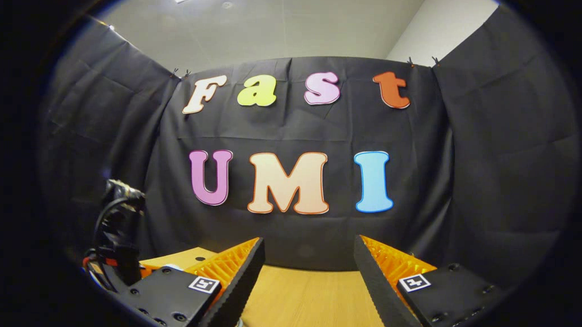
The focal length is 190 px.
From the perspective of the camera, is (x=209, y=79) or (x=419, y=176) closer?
(x=419, y=176)

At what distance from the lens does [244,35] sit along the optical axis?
1.914 meters

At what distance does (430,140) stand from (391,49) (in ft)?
7.206

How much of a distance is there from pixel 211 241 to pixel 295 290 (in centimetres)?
53.2

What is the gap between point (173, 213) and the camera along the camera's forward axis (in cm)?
89.4

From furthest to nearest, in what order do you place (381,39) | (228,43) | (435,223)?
(228,43) → (381,39) → (435,223)

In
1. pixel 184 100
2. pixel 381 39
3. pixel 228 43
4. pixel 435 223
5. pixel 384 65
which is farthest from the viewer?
pixel 228 43

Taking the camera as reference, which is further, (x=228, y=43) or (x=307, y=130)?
(x=228, y=43)

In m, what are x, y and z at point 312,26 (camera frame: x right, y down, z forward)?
(0.207, -2.046, 1.700)

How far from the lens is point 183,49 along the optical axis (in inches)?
81.59

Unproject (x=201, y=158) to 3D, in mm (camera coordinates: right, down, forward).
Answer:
(-502, -29, 915)

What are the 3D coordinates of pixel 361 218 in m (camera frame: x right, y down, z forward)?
(0.303, 0.275, 0.708)

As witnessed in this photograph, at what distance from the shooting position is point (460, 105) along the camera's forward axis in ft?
1.821

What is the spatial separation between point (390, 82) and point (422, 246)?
103.5 centimetres

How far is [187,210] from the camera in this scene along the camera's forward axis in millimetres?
878

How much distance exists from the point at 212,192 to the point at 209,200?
50 millimetres

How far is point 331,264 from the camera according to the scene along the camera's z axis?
70.4 cm

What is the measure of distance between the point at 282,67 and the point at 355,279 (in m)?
1.403

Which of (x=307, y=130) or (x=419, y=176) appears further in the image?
(x=307, y=130)

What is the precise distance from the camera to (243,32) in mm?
1852

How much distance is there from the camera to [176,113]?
1.059 metres

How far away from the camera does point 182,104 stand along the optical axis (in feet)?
3.542

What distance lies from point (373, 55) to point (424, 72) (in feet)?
5.950
